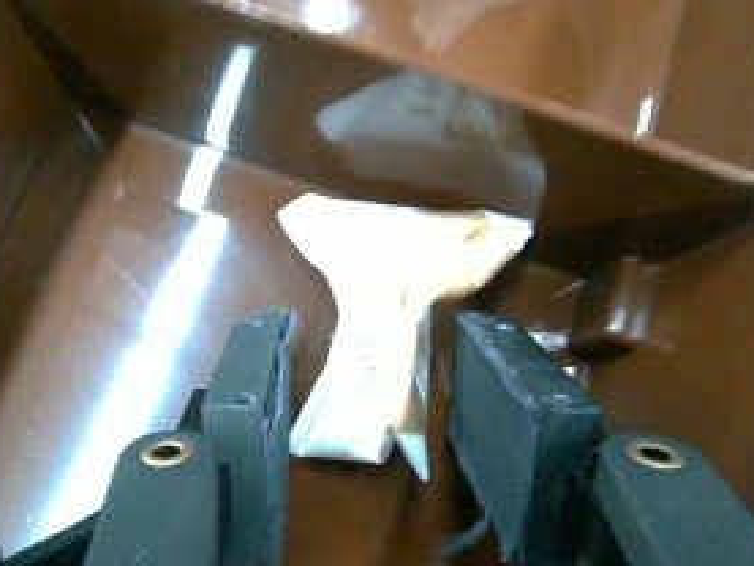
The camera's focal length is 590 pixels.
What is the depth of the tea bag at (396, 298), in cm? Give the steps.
True span ~ 4.2 cm
Opposite edges: (381, 462), (405, 207)
Apparent span = sqrt((405 - 381)**2 + (462 - 207)**2) = 256 px
Distance from the camera = focal length * true span / apparent span = 590 * 4.2 / 256 = 9.7 cm
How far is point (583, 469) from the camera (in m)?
0.069
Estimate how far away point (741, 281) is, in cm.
8.3
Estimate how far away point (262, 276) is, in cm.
12.3
